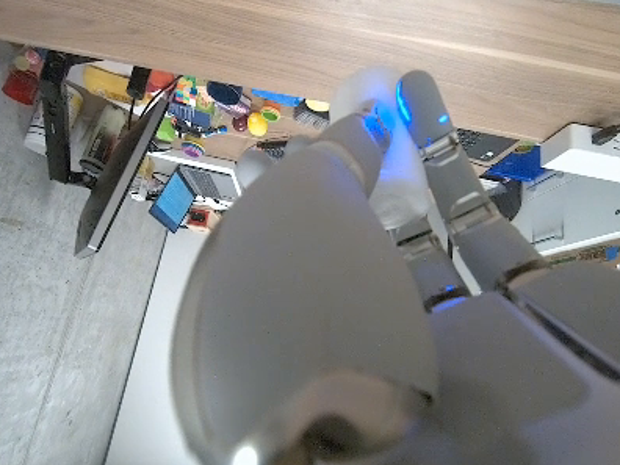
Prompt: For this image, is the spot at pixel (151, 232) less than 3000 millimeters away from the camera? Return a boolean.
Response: True

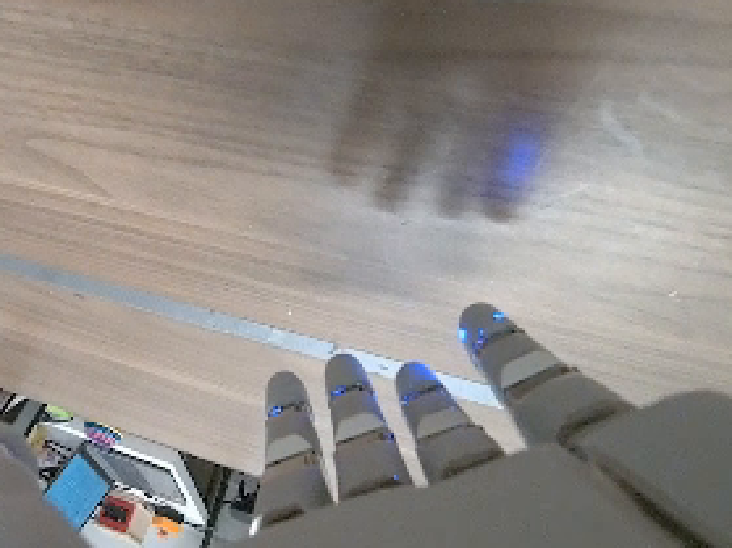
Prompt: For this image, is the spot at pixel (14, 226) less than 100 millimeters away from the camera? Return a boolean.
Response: False

